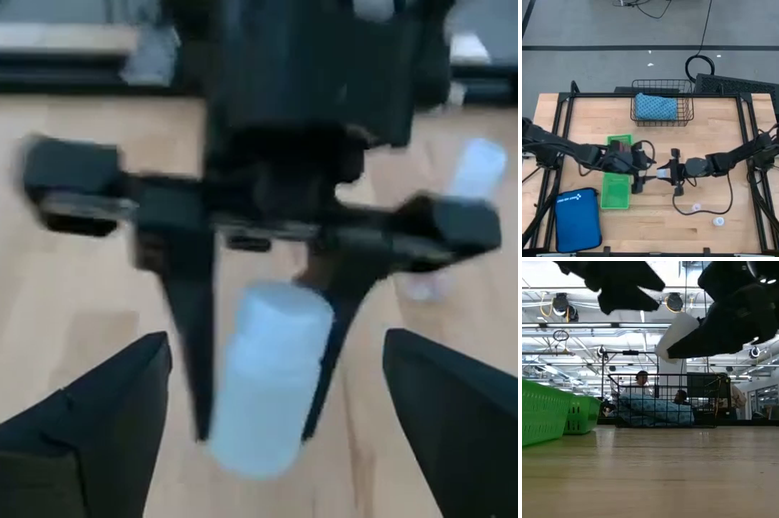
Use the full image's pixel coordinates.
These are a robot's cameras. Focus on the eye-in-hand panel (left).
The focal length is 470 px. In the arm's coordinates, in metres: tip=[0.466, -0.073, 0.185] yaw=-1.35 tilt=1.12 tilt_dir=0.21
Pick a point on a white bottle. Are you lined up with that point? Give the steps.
White bottle: at (265, 373)
Spot straight below the gripper: (262, 448)
Gap right in the picture ≈ 0.000 m
Gap up in the picture ≈ 0.014 m
Picture right, in the arm's axes = (cos(yaw), sin(yaw)) = (cos(-1.35), sin(-1.35)) = (0.219, -0.976)
Picture up, in the arm's axes = (-sin(yaw), cos(yaw)) = (0.976, 0.219)
Move = gap right · picture right + gap up · picture up = 0.000 · (0.219, -0.976) + 0.014 · (0.976, 0.219) = (0.014, 0.003) m
Target = tip + move = (0.466, -0.073) + (0.014, 0.003) = (0.480, -0.070) m
Distance to move = √(0.014² + 0.003²) = 0.014 m
Lined up (within 0.02 m)? 0.014 < 0.02, so yes
